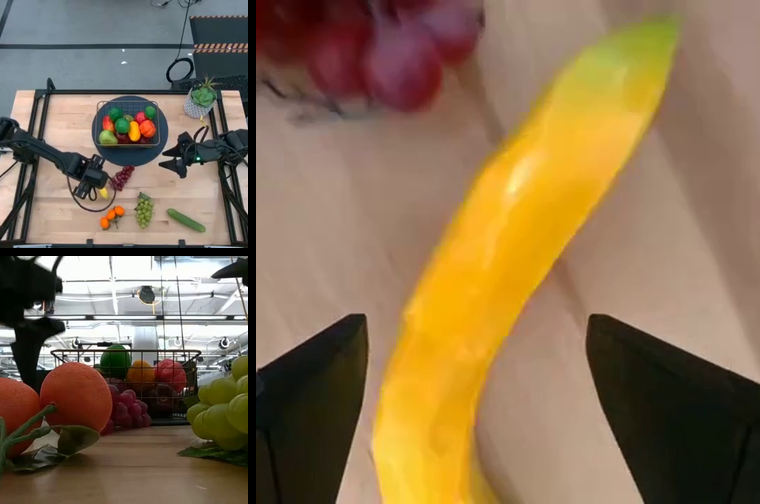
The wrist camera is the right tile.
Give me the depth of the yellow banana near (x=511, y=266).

approximately 5 inches

